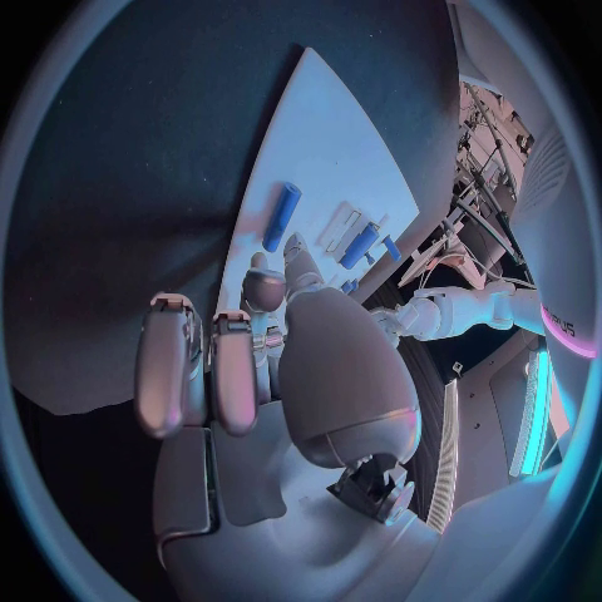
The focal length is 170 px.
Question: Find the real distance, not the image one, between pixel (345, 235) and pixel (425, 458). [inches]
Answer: It's about 82.9 in.

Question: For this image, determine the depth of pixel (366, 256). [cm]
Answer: 29.2 cm, roughly.

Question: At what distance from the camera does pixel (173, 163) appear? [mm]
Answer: Roughly 70 mm.

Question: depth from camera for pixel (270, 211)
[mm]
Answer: 131 mm, roughly.

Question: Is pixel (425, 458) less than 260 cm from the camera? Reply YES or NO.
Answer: YES

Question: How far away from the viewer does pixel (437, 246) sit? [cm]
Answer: Pixel (437, 246) sits about 124.8 cm away.

